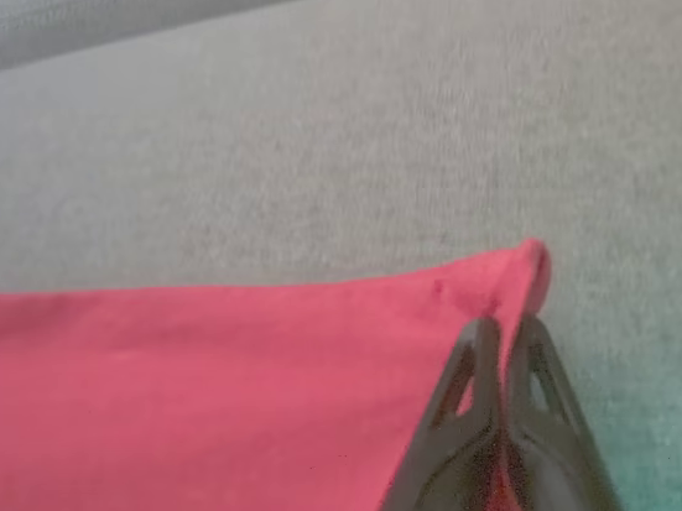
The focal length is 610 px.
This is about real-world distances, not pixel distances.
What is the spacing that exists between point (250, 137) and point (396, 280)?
8.7cm

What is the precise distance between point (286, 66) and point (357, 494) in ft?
0.54

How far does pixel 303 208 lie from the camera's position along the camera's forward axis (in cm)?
16.8

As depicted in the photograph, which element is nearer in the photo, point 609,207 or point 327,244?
point 609,207

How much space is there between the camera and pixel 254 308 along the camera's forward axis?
0.475 feet

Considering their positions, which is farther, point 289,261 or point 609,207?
point 289,261

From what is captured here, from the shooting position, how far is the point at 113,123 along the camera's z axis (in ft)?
0.80

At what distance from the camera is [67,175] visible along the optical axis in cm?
22.7

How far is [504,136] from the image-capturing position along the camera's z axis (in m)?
0.16

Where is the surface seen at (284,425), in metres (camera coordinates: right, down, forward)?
(-0.010, 0.032, 0.120)

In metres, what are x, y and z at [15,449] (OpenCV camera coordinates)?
(-0.066, 0.041, 0.143)

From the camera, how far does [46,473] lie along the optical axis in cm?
13.5

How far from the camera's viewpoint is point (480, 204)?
0.478 ft

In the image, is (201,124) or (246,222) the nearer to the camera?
(246,222)

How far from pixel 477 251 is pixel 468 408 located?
0.06 metres

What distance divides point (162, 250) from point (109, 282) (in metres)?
0.01

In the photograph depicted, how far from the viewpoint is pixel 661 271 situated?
11.5cm

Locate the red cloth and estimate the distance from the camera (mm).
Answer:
(74, 462), 134 mm
